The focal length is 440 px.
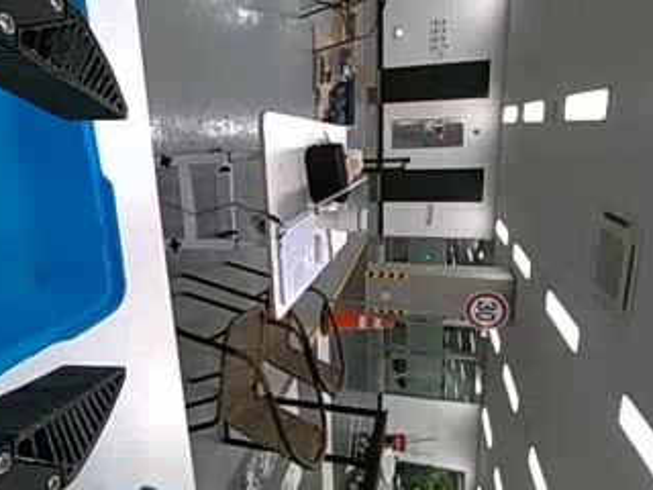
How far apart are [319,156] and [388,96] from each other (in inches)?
329.63

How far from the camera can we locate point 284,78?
150.18 inches

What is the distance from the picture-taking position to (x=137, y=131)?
1.768ft

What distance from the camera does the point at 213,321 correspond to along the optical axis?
7.823 feet

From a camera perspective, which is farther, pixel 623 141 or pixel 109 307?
pixel 623 141

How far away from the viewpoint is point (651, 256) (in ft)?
11.499

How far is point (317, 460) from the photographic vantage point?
5.493 ft

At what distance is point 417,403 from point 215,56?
9429mm

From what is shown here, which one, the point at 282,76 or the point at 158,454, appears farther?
the point at 282,76

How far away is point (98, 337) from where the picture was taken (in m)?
0.478

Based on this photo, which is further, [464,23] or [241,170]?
[464,23]

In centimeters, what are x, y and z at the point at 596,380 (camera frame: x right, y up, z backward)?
(256.7, -130.0, -443.1)

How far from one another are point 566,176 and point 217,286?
4.929 meters

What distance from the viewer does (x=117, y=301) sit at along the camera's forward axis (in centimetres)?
39.7

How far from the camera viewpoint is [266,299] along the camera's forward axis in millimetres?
2027

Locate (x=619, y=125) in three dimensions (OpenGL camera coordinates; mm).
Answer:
(2611, 1074, -4167)

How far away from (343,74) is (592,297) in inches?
142.65

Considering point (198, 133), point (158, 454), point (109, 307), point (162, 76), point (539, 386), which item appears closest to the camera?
point (109, 307)

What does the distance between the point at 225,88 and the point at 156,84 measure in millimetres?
766

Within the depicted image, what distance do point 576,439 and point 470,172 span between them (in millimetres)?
5808

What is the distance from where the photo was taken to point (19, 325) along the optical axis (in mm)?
325

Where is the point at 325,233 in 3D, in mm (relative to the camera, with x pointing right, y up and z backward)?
(-9, 47, -1859)

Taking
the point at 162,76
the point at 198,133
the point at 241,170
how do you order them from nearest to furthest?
the point at 162,76 → the point at 198,133 → the point at 241,170
